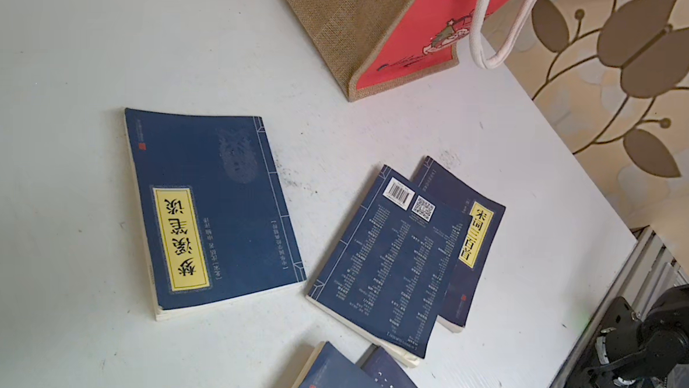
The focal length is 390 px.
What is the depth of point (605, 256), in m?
0.63
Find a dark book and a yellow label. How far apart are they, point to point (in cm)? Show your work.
Dark book: at (220, 233), depth ~ 36.3 cm
Yellow label: at (185, 252), depth ~ 33.8 cm
Difference across the image ~ 2.4 cm
Depth difference = 36.3 - 33.8 = 2.5 cm
Distance = sqrt(difference across the image**2 + depth difference**2) = sqrt(2.4**2 + 2.5**2) = 3.5 cm
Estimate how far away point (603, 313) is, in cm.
57.3
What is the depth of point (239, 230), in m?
0.37
